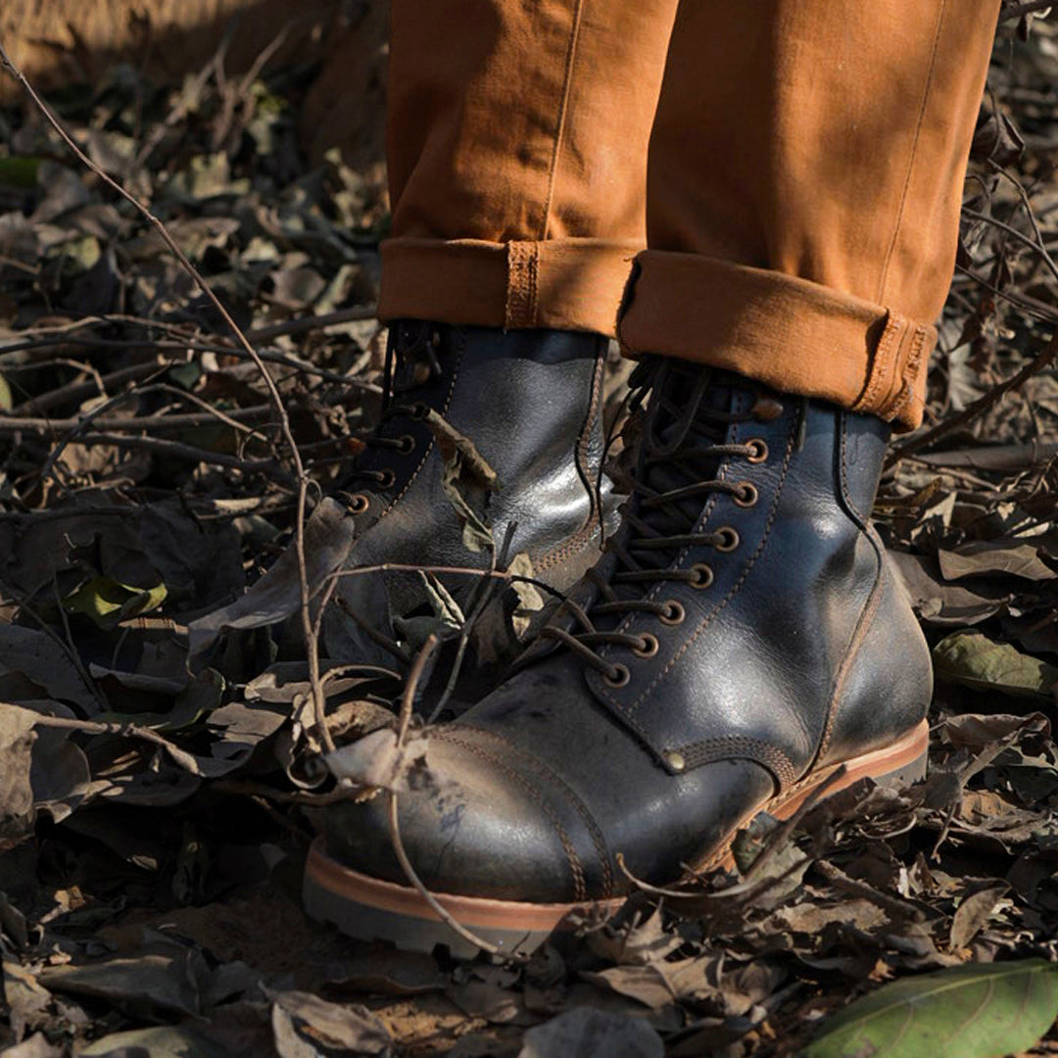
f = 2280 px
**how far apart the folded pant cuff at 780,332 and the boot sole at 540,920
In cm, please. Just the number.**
27.1

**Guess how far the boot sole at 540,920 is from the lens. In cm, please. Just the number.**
92.7

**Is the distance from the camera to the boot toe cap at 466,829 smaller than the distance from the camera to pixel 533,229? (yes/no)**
yes

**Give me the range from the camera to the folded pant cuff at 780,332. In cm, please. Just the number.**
98.3

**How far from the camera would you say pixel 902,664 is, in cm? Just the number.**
105.0

